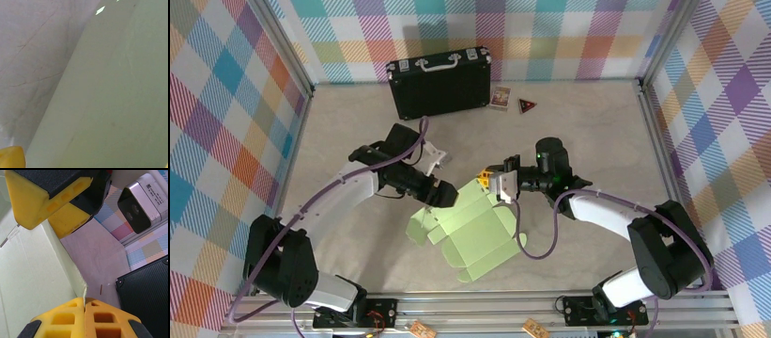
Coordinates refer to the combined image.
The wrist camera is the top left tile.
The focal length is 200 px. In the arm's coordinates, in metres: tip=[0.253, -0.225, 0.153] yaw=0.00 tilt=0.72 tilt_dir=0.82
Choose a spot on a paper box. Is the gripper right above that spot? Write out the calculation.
Paper box: pixel (135, 102)
Spot straight below the gripper: (93, 156)
Gap right in the picture ≈ 0.006 m
Gap up in the picture ≈ 0.026 m
Picture right, in the arm's axes = (cos(yaw), sin(yaw)) = (cos(0.00), sin(0.00)) = (1.000, 0.000)
Picture up, in the arm's axes = (-sin(yaw), cos(yaw)) = (0.000, 1.000)
Move = gap right × picture right + gap up × picture up = 0.006 × (1.000, 0.000) + 0.026 × (0.000, 1.000) = (0.006, 0.026) m
Target = tip + move = (0.253, -0.225) + (0.006, 0.026) = (0.259, -0.199) m
Length of the move = √(0.006² + 0.026²) = 0.027 m
Lined up (within 0.02 m)? 0.027 ≥ 0.02, so no
